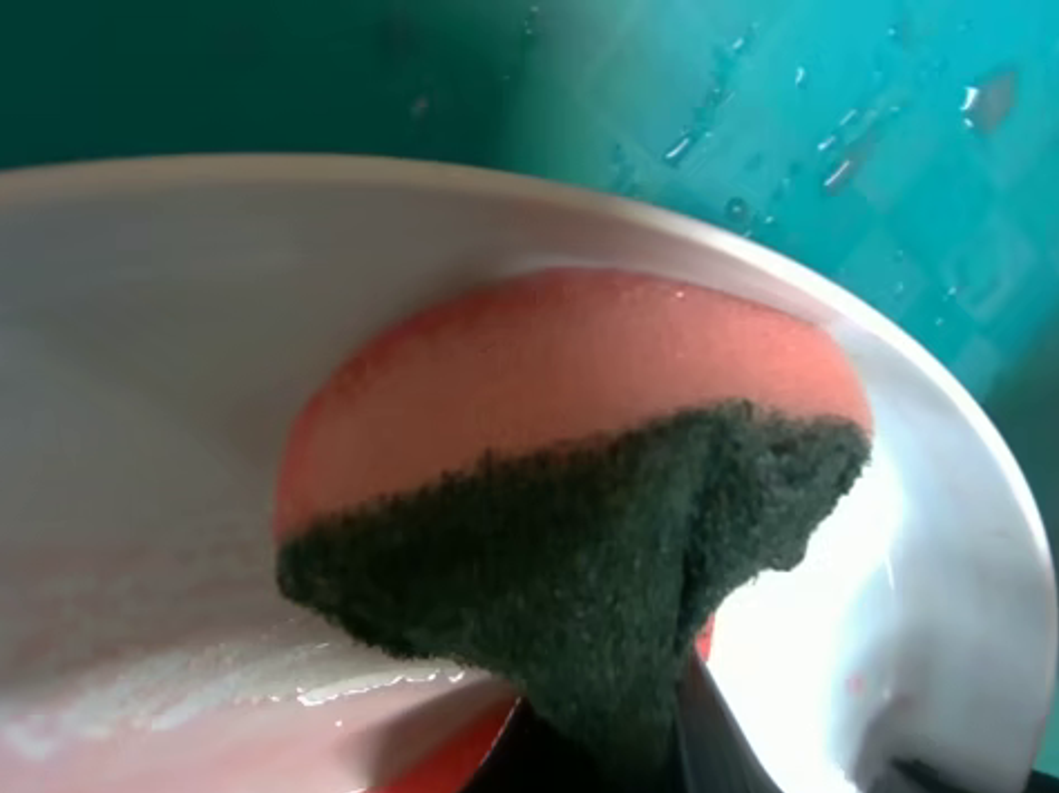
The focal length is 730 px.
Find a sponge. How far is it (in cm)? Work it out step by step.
Pixel: (579, 450)
Edge pixels: (464, 662), (666, 279)
Size in the image = √((666 − 464)² + (662 − 279)²) = 433 px
Actual size ≈ 4.5 cm
Distance from the camera = focal length × actual size ÷ size in the image = 730 × 4.5 ÷ 433 = 7.6 cm
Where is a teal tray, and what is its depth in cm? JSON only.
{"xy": [1042, 166], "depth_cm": 9.0}
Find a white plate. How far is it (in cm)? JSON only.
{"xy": [141, 298], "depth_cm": 6.8}
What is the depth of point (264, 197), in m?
0.064
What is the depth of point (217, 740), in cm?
9.6
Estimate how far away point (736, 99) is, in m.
0.074
